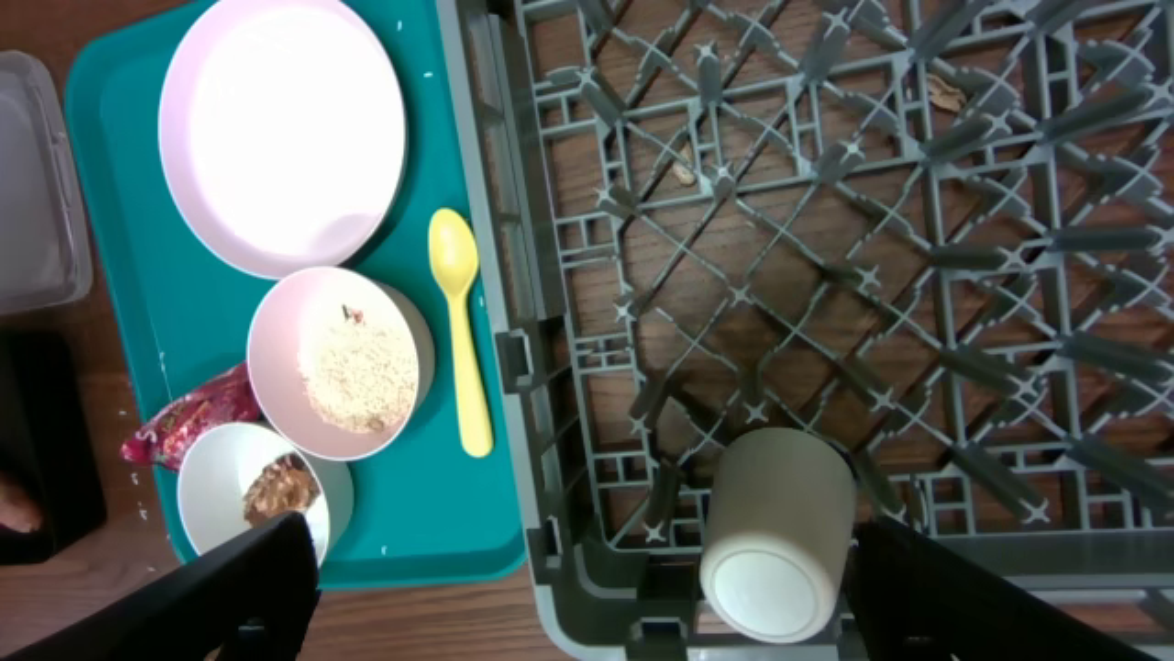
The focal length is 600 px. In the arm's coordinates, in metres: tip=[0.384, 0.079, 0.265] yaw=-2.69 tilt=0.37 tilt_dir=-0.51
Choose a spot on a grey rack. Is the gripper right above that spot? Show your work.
Grey rack: pixel (841, 186)
Where the gripper would land: (680, 331)
Gap right in the picture ≈ 0.083 m
Gap up in the picture ≈ 0.082 m
Picture right, in the arm's axes = (cos(yaw), sin(yaw)) = (cos(-2.69), sin(-2.69)) = (-0.900, -0.436)
Picture up, in the arm's axes = (-sin(yaw), cos(yaw)) = (0.436, -0.900)
Move = gap right · picture right + gap up · picture up = 0.083 · (-0.900, -0.436) + 0.082 · (0.436, -0.900) = (-0.039, -0.110) m
New position = tip + move = (0.384, 0.079) + (-0.039, -0.110) = (0.345, -0.031) m
Length of the move = √((-0.039)² + (-0.110)²) = 0.117 m
Lined up (within 0.02 m)? 0.117 ≥ 0.02, so no
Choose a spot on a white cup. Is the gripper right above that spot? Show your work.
White cup: pixel (784, 487)
Where the gripper would land: (680, 331)
Gap right in the picture ≈ 0.054 m
Gap up in the picture ≈ -0.061 m
Picture right, in the arm's axes = (cos(yaw), sin(yaw)) = (cos(-2.69), sin(-2.69)) = (-0.900, -0.436)
Picture up, in the arm's axes = (-sin(yaw), cos(yaw)) = (0.436, -0.900)
Move = gap right · picture right + gap up · picture up = 0.054 · (-0.900, -0.436) + (-0.061) · (0.436, -0.900) = (-0.075, 0.031) m
New position = tip + move = (0.384, 0.079) + (-0.075, 0.031) = (0.309, 0.110) m
Length of the move = √((-0.075)² + 0.031²) = 0.081 m
Lined up (within 0.02 m)? 0.081 ≥ 0.02, so no
